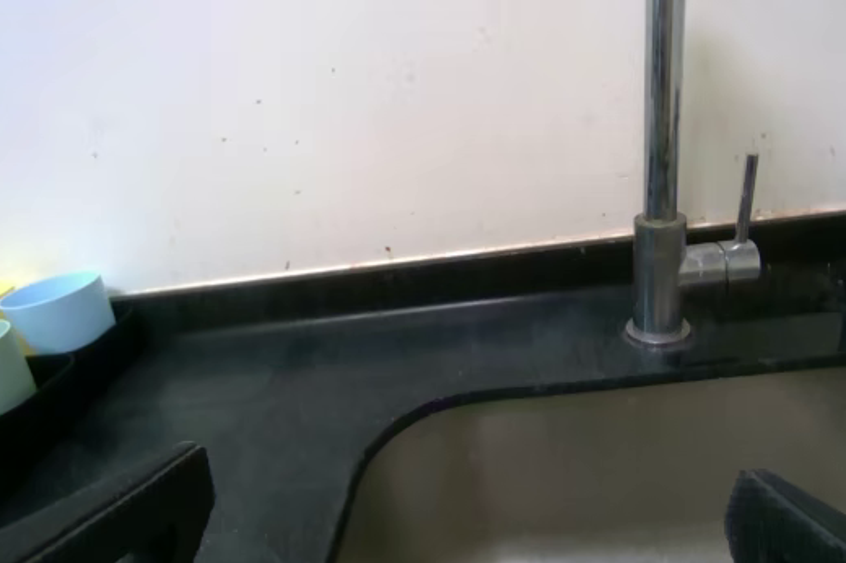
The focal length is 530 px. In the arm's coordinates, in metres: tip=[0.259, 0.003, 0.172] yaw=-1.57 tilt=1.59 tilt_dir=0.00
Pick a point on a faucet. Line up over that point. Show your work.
Faucet: pixel (675, 266)
Spot straight below the gripper: below the image
Gap right in the image: about 0.131 m
Gap up in the image: about 0.296 m
Image right, in the arm's axes = (cos(yaw), sin(yaw)) = (cos(-1.57), sin(-1.57)) = (0.001, -1.000)
Image up, in the arm's axes = (-sin(yaw), cos(yaw)) = (1.000, 0.001)
Move = gap right * image right + gap up * image up = 0.131 * (0.001, -1.000) + 0.296 * (1.000, 0.001) = (0.296, -0.131) m
Target = tip + move = (0.259, 0.003) + (0.296, -0.131) = (0.555, -0.128) m
Distance to move = sqrt(0.296^2 + (-0.131)^2) = 0.324 m
Lined up before moving (within 0.02 m)? 0.324 >= 0.02, so no
